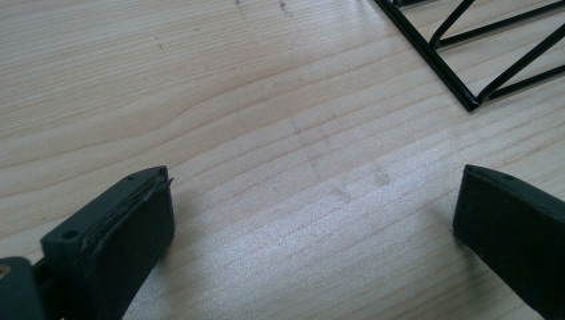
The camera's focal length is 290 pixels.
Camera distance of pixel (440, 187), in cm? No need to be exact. Approximately 11 centimetres
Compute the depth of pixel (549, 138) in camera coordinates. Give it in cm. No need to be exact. Approximately 11 centimetres
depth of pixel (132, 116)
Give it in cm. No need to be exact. Approximately 12 centimetres
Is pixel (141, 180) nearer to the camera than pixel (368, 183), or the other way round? Pixel (141, 180)
